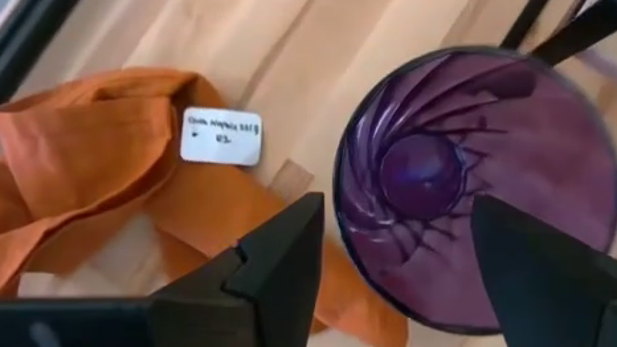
remaining fingertip advance to the purple cup at pixel (477, 179)? Reply in plain English. (Use "absent" if it's out of view.) Around 34 millimeters forward.
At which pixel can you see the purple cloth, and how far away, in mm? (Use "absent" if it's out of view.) absent
